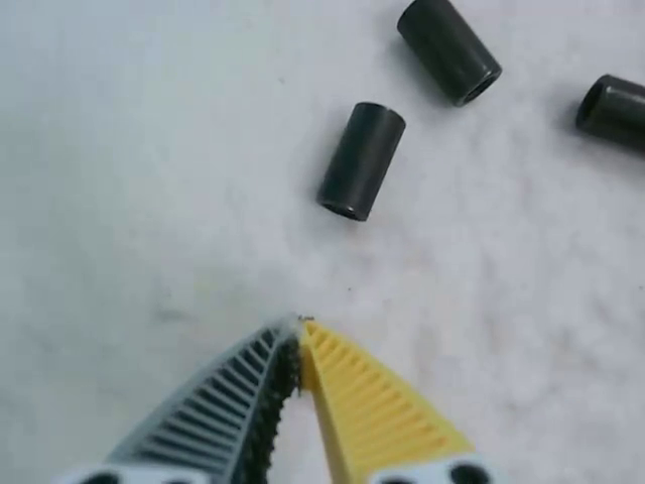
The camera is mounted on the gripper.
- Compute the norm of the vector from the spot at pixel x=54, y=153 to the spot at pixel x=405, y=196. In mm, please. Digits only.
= 127
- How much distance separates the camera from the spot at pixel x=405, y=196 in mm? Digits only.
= 155
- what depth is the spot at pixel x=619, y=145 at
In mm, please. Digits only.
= 155
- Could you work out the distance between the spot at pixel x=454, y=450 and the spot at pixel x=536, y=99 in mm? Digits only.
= 127
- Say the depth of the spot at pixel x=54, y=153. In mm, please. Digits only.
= 165
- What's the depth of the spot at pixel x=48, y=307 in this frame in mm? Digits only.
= 155
